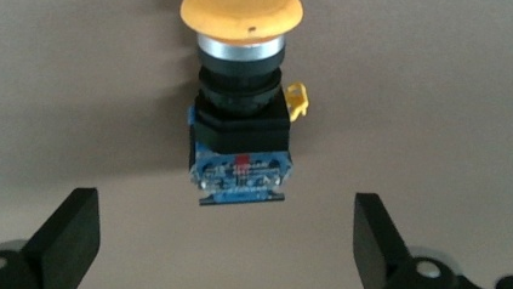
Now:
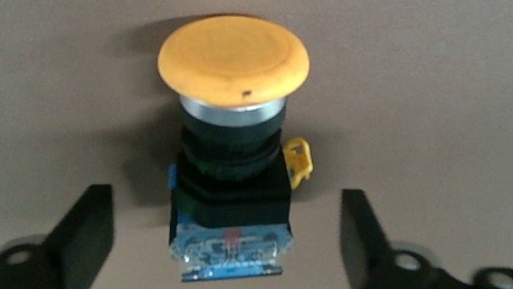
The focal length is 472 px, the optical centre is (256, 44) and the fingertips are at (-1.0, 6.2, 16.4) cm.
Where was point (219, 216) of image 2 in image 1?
[230, 143]
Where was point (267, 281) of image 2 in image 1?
[272, 205]
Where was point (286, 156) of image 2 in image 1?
[286, 95]
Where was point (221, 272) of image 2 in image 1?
[233, 197]
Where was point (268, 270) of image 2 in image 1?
[272, 195]
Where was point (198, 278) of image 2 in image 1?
[213, 202]
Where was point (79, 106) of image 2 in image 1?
[112, 60]
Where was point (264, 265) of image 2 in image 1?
[269, 191]
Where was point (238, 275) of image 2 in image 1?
[247, 199]
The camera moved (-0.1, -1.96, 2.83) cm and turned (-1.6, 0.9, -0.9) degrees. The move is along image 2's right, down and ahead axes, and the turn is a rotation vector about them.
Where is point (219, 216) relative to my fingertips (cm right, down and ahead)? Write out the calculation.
Same point in image 1: (230, 143)
Lens distortion: small
Without the rotation = (230, 143) rotated by (1.6, -0.9, 0.9) degrees = (221, 129)
Parallax in y = 129 - 216 = -87 px
Pixels from centre = 129 - 44 = 85 px
Depth = (focal length * move down - pixels from centre * move ahead) / parallax = (472 * (-1.96) - 85 * 2.83) / (-87) = (-925.12 - 240.55) / (-87) = -1165.67 / (-87) = 13.4 cm
Right of the camera = (x - centre x) * depth / focal length = (219 - 256) * 13.4 / 472 = -1.1 cm
Down from the camera = (y - centre y) * depth / focal length = (216 - 44) * 13.4 / 472 = 4.9 cm
Offset = (right, down, depth) - fingertips = (-1.1, 4.9, 13.4) - (-1.0, 6.2, 16.4) = (-0.1, -1.3, -3.0) cm
Between the fingers? maybe
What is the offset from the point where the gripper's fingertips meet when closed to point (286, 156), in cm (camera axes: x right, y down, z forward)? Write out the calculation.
Same point in image 1: (286, 95)
Lens distortion: small
Without the rotation = (286, 95) rotated by (1.6, -0.9, 0.9) degrees = (278, 82)
Parallax in y = 82 - 156 = -74 px
Pixels from centre = 82 - 44 = 38 px
Depth = (focal length * move down - pixels from centre * move ahead) / parallax = (472 * (-1.96) - 38 * 2.83) / (-74) = (-925.12 - 107.54) / (-74) = -1032.66 / (-74) = 14.0 cm
Right of the camera = (x - centre x) * depth / focal length = (286 - 256) * 14.0 / 472 = 0.9 cm
Down from the camera = (y - centre y) * depth / focal length = (156 - 44) * 14.0 / 472 = 3.3 cm
Offset = (right, down, depth) - fingertips = (0.9, 3.3, 14.0) - (-1.0, 6.2, 16.4) = (1.9, -2.9, -2.4) cm
Between the fingers? no
